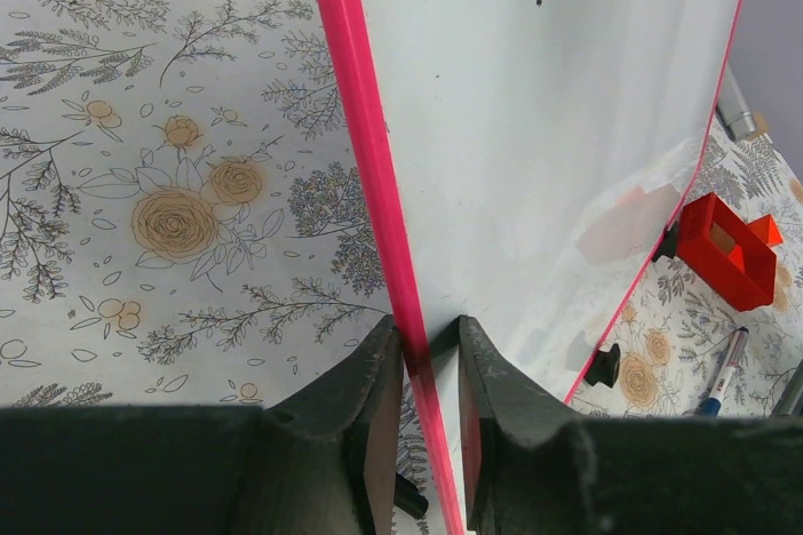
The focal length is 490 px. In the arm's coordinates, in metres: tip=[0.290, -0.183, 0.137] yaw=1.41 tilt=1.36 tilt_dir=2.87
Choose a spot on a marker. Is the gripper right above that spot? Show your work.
Marker: at (738, 341)
Going straight down, the gripper lands at: (428, 327)
Offset right in the picture ≈ 0.379 m
Offset up in the picture ≈ 0.086 m, ignoring height (the point only appears below the landing spot because of the viewpoint)
Picture right, in the arm's axes = (cos(yaw), sin(yaw)) = (cos(1.41), sin(1.41)) = (0.160, 0.987)
Picture up, in the arm's axes = (-sin(yaw), cos(yaw)) = (-0.987, 0.160)
Move = offset right × picture right + offset up × picture up = 0.379 × (0.160, 0.987) + 0.086 × (-0.987, 0.160) = (-0.024, 0.388) m
Goal = tip + move = (0.290, -0.183) + (-0.024, 0.388) = (0.266, 0.205) m
Distance to move = √((-0.024)² + 0.388²) = 0.389 m
Lined up (within 0.02 m)? 0.389 ≥ 0.02, so no
